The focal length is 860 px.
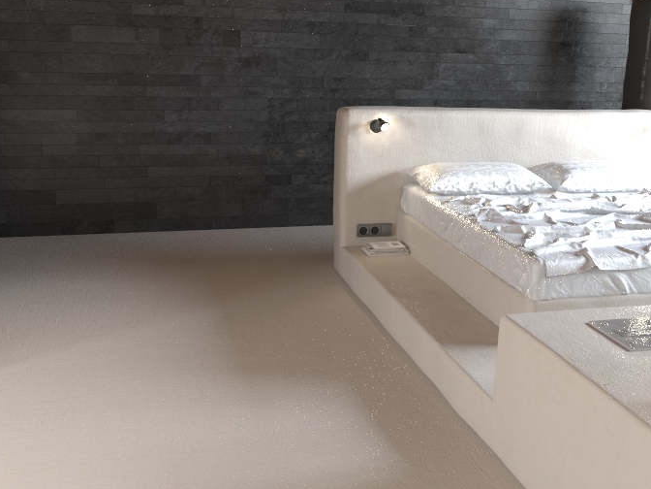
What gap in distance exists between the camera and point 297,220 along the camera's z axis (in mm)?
7146

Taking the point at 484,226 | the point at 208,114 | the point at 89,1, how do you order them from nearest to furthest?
1. the point at 484,226
2. the point at 89,1
3. the point at 208,114

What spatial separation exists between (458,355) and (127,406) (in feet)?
4.87

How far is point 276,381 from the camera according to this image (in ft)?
13.4

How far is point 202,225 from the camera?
22.8ft

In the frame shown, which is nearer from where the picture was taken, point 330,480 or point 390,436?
point 330,480

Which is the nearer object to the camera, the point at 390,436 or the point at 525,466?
the point at 525,466

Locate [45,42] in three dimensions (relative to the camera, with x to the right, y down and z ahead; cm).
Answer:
(-201, -145, 633)

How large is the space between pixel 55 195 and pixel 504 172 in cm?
338

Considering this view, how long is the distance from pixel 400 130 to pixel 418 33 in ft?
5.57

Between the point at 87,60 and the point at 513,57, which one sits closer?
the point at 87,60

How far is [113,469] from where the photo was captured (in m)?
3.28

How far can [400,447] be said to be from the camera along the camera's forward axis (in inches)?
136

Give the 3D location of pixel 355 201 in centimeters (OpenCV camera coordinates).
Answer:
(20, -29, 569)

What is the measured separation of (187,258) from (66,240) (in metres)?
1.06

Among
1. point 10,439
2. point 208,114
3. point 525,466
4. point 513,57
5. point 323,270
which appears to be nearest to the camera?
point 525,466

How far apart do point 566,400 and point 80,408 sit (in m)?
2.09

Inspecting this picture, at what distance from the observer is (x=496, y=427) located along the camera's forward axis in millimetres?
3402

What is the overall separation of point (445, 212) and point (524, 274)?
1.07 meters

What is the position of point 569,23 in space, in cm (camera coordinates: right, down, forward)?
(211, -191, 733)

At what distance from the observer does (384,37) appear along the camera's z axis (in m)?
6.95

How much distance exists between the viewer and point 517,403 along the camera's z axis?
10.5 feet

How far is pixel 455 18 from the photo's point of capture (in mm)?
7062
